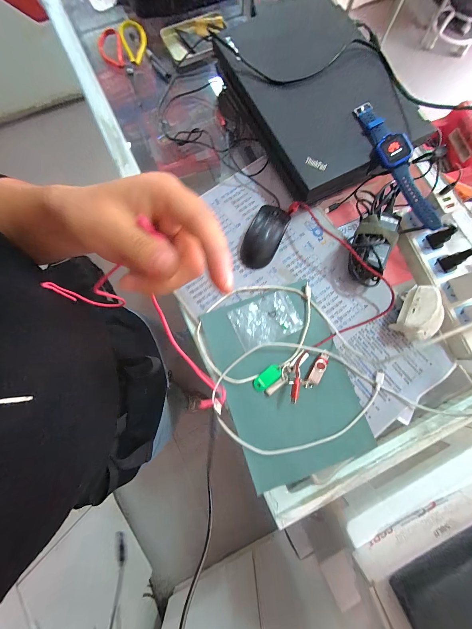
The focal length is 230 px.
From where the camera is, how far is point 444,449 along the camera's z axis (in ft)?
1.263

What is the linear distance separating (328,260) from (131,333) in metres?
0.353

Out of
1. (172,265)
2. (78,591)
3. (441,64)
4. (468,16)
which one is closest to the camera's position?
(172,265)

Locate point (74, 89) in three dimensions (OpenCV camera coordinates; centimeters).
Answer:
(-93.8, -130.6, 131.8)

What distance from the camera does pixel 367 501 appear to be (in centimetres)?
35.8

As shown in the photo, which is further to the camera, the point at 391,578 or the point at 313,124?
the point at 313,124

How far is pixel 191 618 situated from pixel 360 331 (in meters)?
1.299

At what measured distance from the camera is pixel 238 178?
15.96 inches

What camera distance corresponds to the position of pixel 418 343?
1.166 ft

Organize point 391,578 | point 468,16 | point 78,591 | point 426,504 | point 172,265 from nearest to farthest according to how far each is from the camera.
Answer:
point 172,265 → point 391,578 → point 426,504 → point 78,591 → point 468,16

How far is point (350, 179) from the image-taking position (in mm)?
367

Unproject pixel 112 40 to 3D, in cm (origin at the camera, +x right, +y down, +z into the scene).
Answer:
(-25.7, -57.0, 47.2)

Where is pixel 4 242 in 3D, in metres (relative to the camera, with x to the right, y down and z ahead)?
(-0.209, -0.065, 0.205)

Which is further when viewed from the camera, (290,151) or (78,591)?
(78,591)

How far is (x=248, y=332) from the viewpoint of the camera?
359 millimetres

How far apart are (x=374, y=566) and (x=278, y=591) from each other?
886mm

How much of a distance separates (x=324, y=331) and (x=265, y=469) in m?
0.221

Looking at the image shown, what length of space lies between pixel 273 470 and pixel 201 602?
1.130 meters

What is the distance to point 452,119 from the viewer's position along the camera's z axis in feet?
2.158

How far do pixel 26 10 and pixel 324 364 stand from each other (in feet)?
6.582

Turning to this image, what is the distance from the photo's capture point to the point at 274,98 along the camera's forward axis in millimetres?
373

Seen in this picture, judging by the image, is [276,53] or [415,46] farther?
[415,46]

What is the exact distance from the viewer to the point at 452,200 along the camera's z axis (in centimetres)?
32.2
